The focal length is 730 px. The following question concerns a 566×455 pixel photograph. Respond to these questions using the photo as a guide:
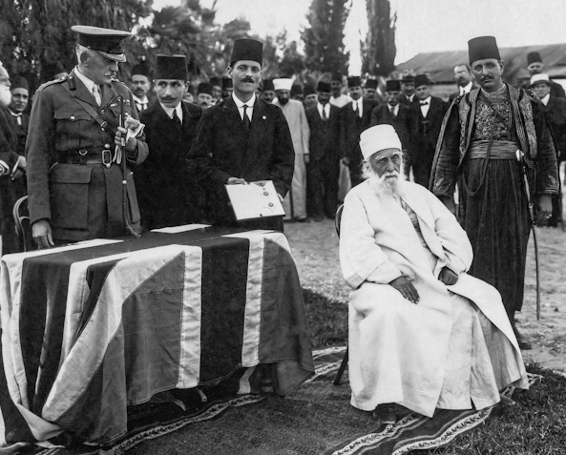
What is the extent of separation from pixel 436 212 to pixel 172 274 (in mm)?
1702

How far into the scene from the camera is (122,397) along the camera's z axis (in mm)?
3357

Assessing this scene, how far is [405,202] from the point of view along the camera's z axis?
437 centimetres

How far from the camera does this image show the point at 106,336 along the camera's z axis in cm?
334

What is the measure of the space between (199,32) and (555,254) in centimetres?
507

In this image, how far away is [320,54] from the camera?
17251 millimetres

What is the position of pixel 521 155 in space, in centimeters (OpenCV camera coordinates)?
(162, -49, 485)

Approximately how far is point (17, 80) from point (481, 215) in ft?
14.5

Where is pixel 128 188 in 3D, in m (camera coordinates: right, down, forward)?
(-0.89, -0.23, 4.25)

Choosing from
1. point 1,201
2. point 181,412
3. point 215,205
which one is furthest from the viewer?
point 1,201

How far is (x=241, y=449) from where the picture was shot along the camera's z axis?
3492 millimetres

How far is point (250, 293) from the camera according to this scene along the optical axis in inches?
156

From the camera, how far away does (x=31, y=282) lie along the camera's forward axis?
11.3 feet

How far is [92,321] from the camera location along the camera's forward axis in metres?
3.31

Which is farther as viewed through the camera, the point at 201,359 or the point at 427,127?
the point at 427,127

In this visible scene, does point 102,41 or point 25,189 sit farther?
point 25,189

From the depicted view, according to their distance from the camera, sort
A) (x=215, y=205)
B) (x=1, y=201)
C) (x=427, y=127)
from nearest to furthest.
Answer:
1. (x=215, y=205)
2. (x=1, y=201)
3. (x=427, y=127)

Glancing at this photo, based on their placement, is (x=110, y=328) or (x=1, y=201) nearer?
(x=110, y=328)

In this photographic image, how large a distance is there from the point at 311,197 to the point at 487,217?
654cm

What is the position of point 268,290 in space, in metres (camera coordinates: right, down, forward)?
(-0.08, 0.34, 4.04)

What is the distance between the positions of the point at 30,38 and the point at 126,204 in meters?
3.94

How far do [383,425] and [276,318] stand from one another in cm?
82

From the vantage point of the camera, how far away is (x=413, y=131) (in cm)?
998
